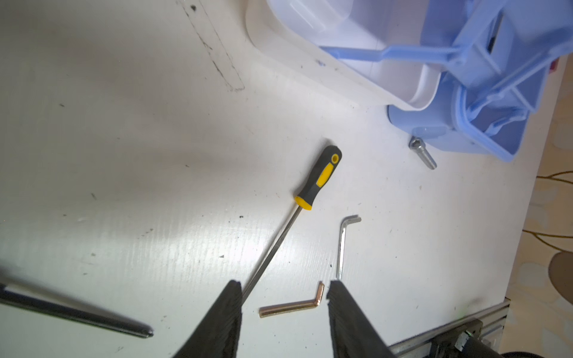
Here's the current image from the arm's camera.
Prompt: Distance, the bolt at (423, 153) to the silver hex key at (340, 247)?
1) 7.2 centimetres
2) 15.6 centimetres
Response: 2

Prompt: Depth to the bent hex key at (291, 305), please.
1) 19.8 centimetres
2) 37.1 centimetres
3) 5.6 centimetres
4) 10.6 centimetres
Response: 1

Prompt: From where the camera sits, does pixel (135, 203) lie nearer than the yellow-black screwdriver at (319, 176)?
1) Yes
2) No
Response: 1

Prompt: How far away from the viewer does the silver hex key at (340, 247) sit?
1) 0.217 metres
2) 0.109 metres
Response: 1

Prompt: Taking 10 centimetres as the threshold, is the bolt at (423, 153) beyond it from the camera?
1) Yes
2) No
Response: 1

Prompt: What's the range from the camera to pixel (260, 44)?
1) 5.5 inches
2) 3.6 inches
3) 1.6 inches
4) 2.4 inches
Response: 1

